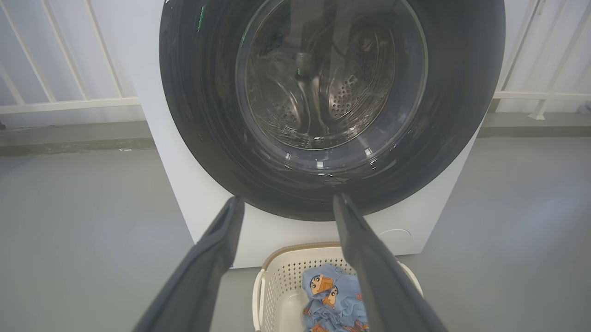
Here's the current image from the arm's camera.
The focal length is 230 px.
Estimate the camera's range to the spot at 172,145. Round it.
15 inches
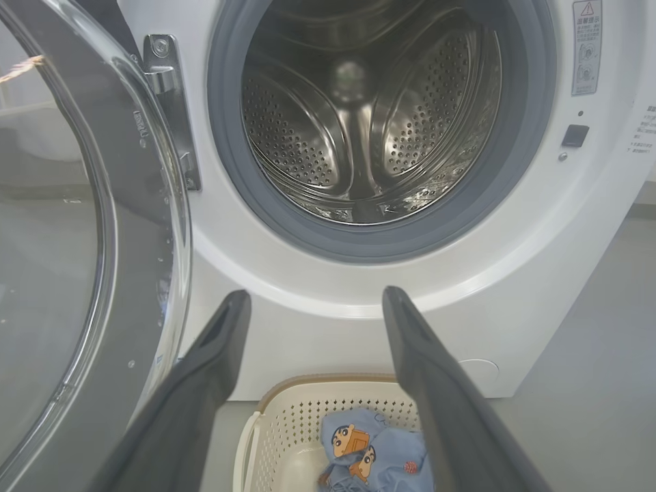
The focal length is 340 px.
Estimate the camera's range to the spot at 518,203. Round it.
15 inches
